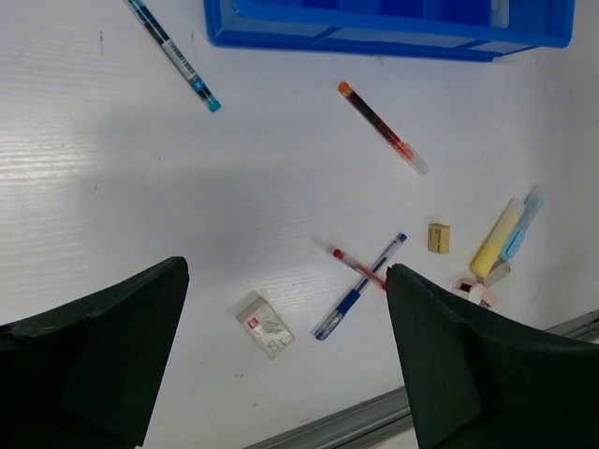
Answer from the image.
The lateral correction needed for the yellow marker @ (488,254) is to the right.
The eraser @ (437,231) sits 31.9 cm from the gripper's fingertips.
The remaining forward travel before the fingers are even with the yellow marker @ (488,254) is 19.2 cm.
